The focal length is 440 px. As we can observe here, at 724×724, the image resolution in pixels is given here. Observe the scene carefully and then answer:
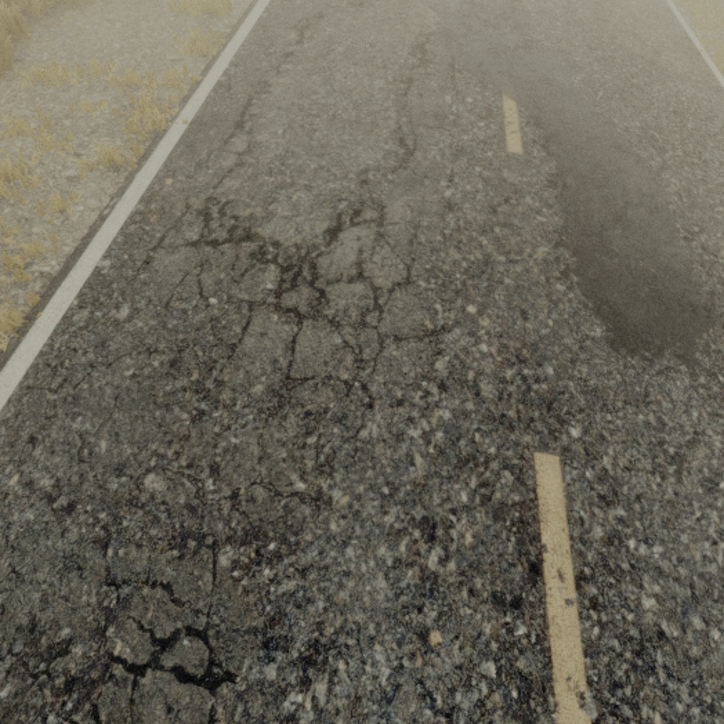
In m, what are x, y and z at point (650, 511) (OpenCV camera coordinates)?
(1.86, 0.96, 2.80)

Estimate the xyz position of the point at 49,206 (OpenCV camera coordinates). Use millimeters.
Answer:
(-2821, -1421, 4097)

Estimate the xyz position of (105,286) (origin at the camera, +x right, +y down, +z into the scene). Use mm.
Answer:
(-1982, -597, 3532)

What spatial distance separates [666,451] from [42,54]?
25.9 ft

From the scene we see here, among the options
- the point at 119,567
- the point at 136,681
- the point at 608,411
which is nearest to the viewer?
the point at 136,681

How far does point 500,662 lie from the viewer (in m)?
2.35

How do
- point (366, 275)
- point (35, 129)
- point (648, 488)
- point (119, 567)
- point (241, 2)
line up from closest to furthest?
point (119, 567)
point (648, 488)
point (366, 275)
point (35, 129)
point (241, 2)

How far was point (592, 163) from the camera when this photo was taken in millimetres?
4763

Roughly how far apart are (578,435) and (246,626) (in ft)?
7.71

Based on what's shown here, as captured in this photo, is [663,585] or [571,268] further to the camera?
[571,268]

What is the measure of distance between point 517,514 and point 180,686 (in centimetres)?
198

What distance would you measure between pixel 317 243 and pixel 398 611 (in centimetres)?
281

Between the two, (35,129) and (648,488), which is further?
(35,129)

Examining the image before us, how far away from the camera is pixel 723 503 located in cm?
287

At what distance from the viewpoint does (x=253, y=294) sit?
11.5ft

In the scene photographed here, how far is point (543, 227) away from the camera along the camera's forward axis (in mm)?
4126

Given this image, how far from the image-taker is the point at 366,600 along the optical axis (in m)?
2.47

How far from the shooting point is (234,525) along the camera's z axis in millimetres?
2643

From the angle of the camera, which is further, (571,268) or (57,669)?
(571,268)

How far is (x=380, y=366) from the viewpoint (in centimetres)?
322

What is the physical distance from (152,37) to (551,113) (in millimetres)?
5410

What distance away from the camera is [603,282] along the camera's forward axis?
3.82 m

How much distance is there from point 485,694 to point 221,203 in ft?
13.3
